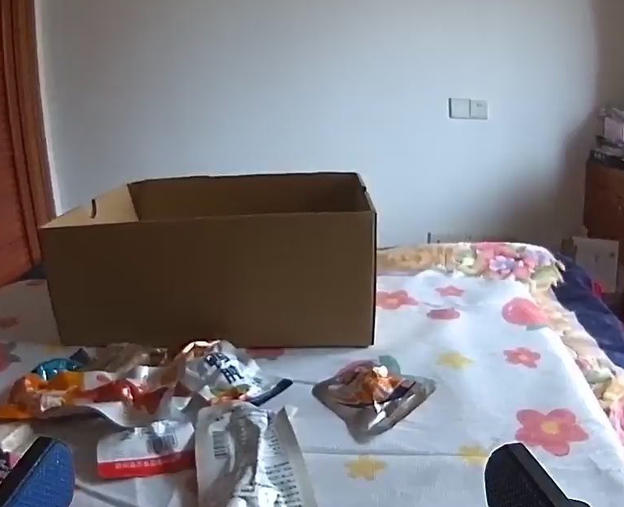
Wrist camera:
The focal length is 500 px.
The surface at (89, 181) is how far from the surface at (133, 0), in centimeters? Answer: 90.0cm
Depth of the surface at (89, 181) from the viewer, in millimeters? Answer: 2256mm
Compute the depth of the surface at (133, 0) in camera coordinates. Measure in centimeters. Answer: 196.4cm
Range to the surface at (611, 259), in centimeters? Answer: 179.4cm
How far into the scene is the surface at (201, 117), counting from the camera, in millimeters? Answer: 2132mm
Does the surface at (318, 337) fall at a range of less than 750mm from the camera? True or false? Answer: true
